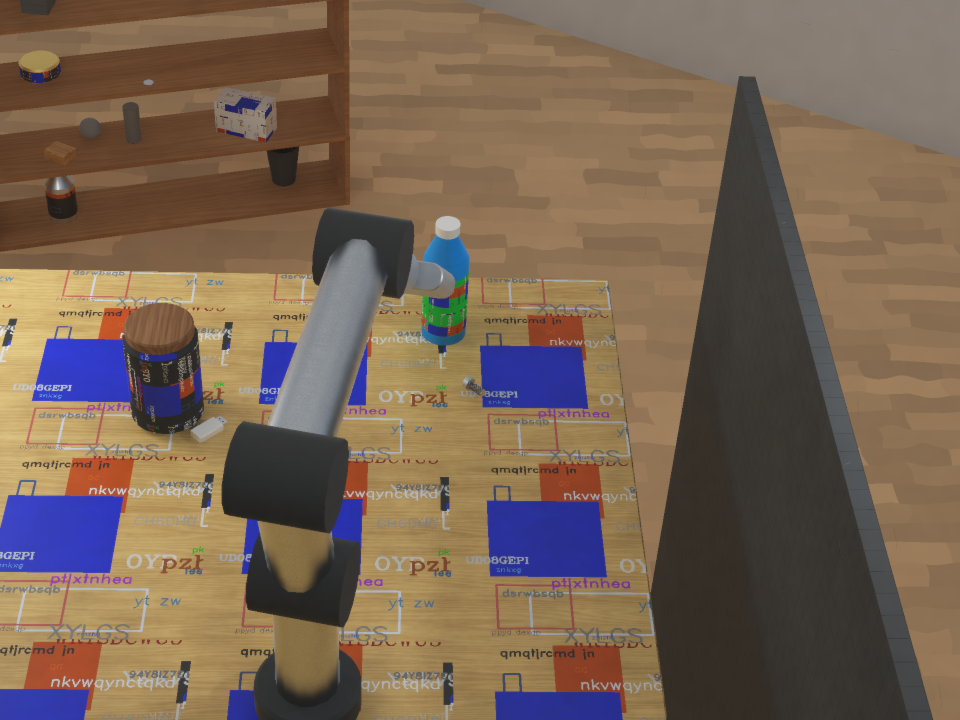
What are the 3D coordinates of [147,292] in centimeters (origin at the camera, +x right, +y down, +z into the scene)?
(-43.3, -8.8, 221.4)

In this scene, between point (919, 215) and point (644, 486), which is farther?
point (919, 215)

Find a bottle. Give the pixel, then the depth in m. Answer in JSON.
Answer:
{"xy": [451, 310], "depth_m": 2.125}

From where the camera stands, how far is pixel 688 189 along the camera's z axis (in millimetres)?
4072

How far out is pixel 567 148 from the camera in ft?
13.71

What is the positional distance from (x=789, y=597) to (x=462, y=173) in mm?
2428

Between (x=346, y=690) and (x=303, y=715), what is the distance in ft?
0.17

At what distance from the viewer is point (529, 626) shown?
1.83 metres

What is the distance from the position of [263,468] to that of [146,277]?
87.7 centimetres

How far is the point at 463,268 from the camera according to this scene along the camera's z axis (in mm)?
2091

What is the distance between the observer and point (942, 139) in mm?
4216

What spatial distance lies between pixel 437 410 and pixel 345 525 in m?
0.22

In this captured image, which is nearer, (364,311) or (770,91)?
(364,311)

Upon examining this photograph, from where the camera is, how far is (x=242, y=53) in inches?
147.30

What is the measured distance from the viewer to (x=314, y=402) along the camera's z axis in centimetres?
150.4

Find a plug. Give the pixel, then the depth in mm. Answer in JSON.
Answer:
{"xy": [208, 429], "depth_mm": 2015}

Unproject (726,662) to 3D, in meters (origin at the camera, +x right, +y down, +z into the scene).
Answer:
(0.305, 0.374, 2.106)

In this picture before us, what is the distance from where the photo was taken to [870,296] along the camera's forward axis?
3.80 metres

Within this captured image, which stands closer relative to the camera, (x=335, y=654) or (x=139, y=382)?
(x=335, y=654)
